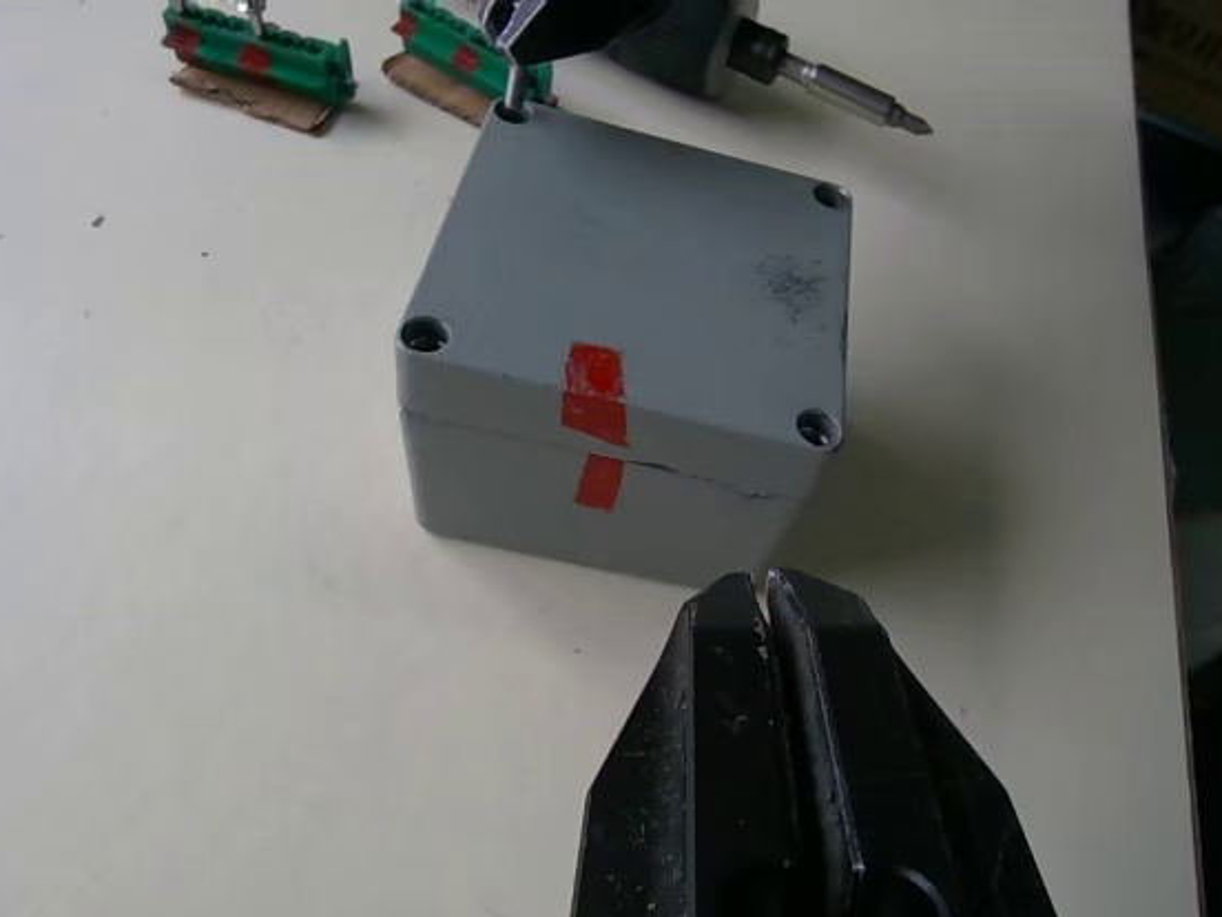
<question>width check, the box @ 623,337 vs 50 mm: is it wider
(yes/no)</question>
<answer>Yes.</answer>
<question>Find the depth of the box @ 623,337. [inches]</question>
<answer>5.9 in.</answer>
